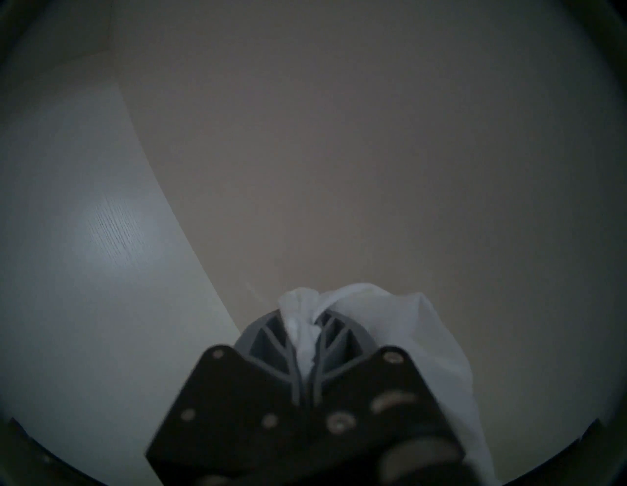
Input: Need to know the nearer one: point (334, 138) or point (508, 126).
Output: Point (508, 126)
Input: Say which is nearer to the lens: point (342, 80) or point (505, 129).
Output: Point (505, 129)
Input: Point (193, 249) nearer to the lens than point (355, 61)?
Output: No
